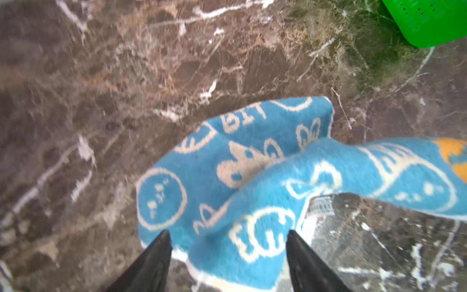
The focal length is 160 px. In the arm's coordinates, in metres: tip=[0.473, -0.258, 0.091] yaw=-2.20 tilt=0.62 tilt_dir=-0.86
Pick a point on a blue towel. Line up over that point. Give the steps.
Blue towel: pixel (231, 187)
Spot straight below the gripper: (213, 208)
Error right in the picture ~ 0.011 m
Error up in the picture ~ 0.023 m
Picture right, in the arm's axes = (cos(yaw), sin(yaw)) = (cos(-2.20), sin(-2.20)) = (-0.589, -0.808)
Picture up, in the arm's axes = (-sin(yaw), cos(yaw)) = (0.808, -0.589)
Move = error right * picture right + error up * picture up = 0.011 * (-0.589, -0.808) + 0.023 * (0.808, -0.589) = (0.012, -0.022) m
New position = tip + move = (0.473, -0.258) + (0.012, -0.022) = (0.485, -0.280) m
Distance to move = sqrt(0.012**2 + (-0.022)**2) = 0.025 m
Already lined up (within 0.02 m)? 0.025 >= 0.02, so no
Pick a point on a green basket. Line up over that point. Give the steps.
Green basket: pixel (420, 13)
Spot straight below the gripper: (213, 208)
Error right in the picture ~ 0.254 m
Error up in the picture ~ 0.216 m
Picture right, in the arm's axes = (cos(yaw), sin(yaw)) = (cos(-2.20), sin(-2.20)) = (-0.589, -0.808)
Picture up, in the arm's axes = (-sin(yaw), cos(yaw)) = (0.808, -0.589)
Move = error right * picture right + error up * picture up = 0.254 * (-0.589, -0.808) + 0.216 * (0.808, -0.589) = (0.025, -0.332) m
New position = tip + move = (0.473, -0.258) + (0.025, -0.332) = (0.498, -0.590) m
Distance to move = sqrt(0.025**2 + (-0.332)**2) = 0.333 m
Already lined up (within 0.02 m)? 0.333 >= 0.02, so no
